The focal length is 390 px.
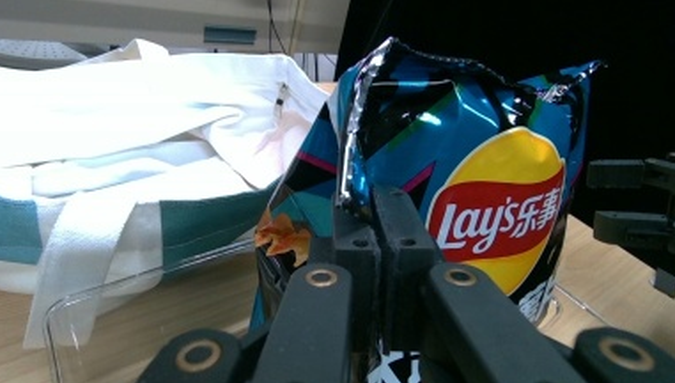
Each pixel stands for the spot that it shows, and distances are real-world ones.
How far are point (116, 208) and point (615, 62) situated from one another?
1.27 meters

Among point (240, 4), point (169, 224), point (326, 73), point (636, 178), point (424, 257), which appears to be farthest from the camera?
point (326, 73)

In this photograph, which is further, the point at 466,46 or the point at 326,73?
the point at 326,73

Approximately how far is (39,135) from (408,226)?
33.1cm

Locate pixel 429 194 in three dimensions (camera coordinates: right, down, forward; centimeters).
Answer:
(3.1, 0.1, 12.9)

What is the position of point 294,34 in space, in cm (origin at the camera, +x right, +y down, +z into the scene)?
(-18.2, -66.7, 163.5)

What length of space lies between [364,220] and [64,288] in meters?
0.13

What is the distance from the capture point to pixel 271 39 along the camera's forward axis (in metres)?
1.59

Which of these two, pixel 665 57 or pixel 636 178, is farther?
pixel 665 57

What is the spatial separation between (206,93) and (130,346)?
0.23 metres

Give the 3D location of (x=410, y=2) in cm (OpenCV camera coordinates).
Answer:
(26.5, -69.0, 141.5)

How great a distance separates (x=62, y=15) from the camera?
116.2cm

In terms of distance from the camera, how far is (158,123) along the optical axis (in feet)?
1.15

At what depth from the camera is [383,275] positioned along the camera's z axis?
0.09 m

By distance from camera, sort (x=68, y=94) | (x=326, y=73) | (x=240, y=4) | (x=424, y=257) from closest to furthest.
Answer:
(x=424, y=257), (x=68, y=94), (x=240, y=4), (x=326, y=73)

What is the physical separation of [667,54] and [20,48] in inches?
82.84

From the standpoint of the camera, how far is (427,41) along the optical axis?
1.53 metres

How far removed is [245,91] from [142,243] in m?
0.23

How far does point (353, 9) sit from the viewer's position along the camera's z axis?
148.6 centimetres

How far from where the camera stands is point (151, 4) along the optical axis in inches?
49.92

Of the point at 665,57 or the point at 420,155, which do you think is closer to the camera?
the point at 420,155

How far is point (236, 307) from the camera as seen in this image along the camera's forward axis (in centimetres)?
26.2

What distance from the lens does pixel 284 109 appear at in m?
0.38
